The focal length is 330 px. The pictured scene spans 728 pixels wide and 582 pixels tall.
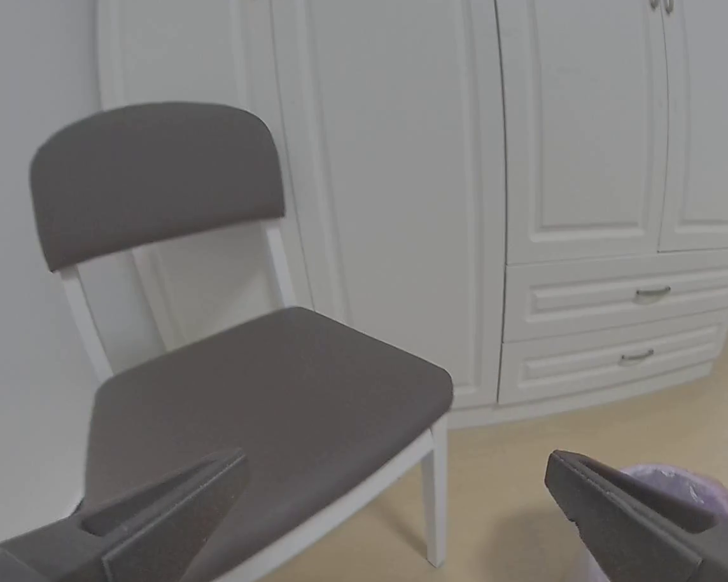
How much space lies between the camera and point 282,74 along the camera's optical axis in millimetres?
517

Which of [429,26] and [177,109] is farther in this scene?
[429,26]

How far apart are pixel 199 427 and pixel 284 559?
0.153m

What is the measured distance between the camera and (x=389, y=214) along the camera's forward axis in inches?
23.76

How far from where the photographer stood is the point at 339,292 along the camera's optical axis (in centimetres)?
66.8

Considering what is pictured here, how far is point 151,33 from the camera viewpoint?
484 millimetres

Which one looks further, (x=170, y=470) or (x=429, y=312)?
(x=429, y=312)

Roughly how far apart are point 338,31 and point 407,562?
96.4 cm

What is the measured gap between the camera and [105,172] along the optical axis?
14.97 inches

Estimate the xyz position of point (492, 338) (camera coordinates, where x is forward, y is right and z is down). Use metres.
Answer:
(0.689, 0.282, 0.105)

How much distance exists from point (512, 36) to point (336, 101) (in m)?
0.341

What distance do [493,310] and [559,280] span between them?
0.160 meters

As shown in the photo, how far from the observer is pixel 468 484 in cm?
64.5

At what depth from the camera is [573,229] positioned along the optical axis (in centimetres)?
59.0

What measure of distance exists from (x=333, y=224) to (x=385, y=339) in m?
0.267

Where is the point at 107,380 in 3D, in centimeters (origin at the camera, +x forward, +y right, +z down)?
(41.3, -38.3, 12.9)

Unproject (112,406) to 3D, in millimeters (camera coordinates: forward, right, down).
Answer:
(348, -320, 142)

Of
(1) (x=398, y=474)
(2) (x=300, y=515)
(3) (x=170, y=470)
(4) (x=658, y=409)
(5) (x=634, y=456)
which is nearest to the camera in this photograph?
(2) (x=300, y=515)

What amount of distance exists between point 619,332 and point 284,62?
0.937 m

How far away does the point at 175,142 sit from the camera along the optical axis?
1.428 feet

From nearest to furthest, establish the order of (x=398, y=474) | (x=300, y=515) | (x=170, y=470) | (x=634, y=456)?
(x=300, y=515) → (x=170, y=470) → (x=398, y=474) → (x=634, y=456)

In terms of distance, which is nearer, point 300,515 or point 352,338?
point 300,515

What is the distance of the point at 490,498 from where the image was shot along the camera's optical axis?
599 mm
